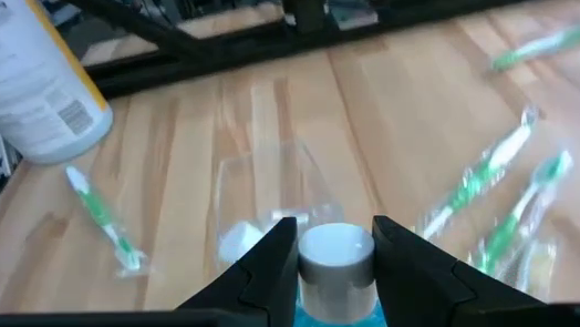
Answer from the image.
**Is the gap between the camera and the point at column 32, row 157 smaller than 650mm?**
yes

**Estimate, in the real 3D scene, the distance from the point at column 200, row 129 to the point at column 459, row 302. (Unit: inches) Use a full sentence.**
The Euclidean distance from the point at column 200, row 129 to the point at column 459, row 302 measures 14.2in.

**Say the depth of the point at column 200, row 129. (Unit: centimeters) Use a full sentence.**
The point at column 200, row 129 has a depth from the camera of 39.3cm.

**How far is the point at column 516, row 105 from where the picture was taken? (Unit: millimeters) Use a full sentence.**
From the viewpoint of this photo, the point at column 516, row 105 is 320mm away.

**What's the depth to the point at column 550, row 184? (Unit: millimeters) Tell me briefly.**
The point at column 550, row 184 sits 252mm from the camera.

